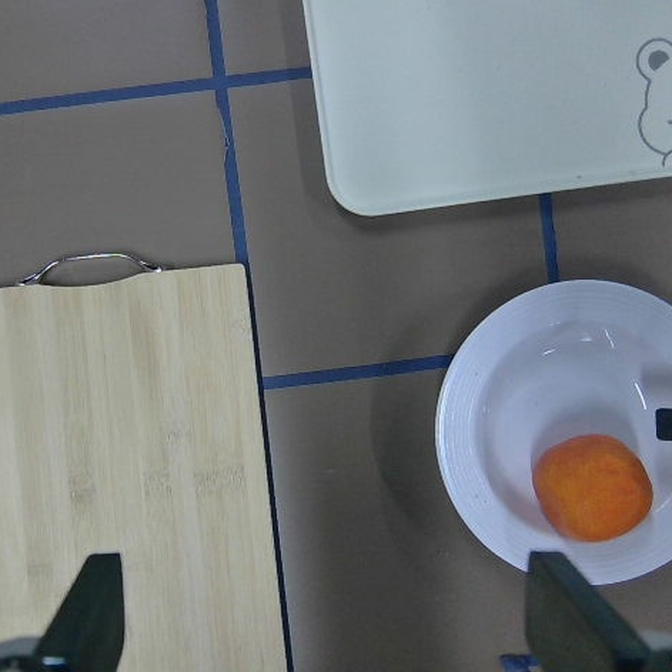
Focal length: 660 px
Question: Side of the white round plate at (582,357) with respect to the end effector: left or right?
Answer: right

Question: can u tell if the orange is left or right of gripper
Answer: right

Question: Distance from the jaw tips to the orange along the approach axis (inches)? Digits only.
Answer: 11.1

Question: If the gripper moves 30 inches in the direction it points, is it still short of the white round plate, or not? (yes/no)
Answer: no

